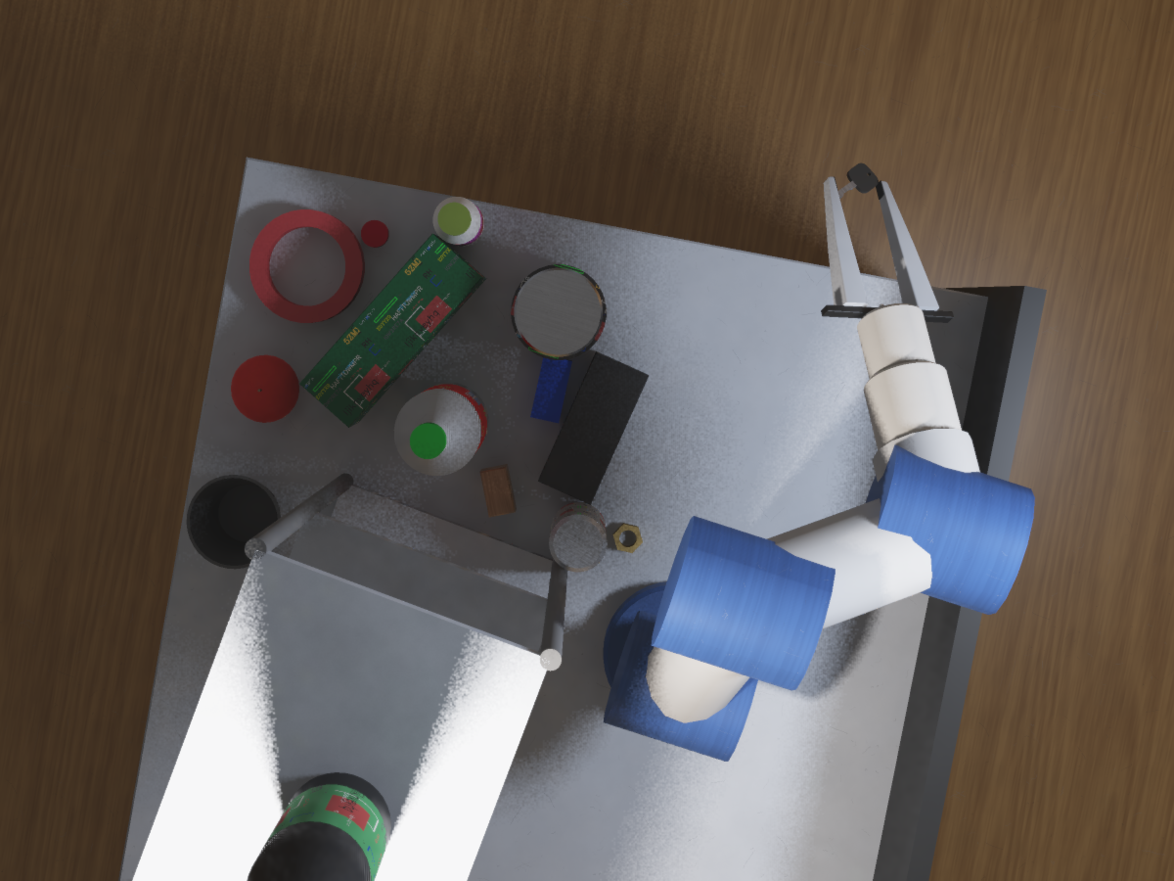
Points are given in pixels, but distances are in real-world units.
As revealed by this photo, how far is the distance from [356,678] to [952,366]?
2.662 ft

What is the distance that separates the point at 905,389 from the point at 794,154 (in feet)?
3.827

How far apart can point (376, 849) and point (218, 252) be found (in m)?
1.552

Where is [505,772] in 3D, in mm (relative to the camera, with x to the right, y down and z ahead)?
(-58, 236, 1594)

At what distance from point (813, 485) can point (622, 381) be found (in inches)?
8.50

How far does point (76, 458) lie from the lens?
293.2 cm

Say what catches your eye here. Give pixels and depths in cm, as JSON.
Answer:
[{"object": "bottle", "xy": [441, 429], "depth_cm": 187.7}, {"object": "key", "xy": [860, 179], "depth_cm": 190.4}]

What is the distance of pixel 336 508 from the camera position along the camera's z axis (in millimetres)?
2161

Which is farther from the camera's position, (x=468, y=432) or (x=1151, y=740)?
(x=1151, y=740)

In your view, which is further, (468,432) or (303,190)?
(303,190)

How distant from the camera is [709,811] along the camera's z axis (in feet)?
7.201

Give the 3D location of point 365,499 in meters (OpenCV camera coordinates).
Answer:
(-0.213, 0.057, 2.160)

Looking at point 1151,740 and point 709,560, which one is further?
point 1151,740

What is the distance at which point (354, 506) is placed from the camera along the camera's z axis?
2.161 metres

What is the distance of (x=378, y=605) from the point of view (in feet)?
5.204

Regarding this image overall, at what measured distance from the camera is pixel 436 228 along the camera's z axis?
81.38 inches

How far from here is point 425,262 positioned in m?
2.067

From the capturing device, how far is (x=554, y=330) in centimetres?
202.6
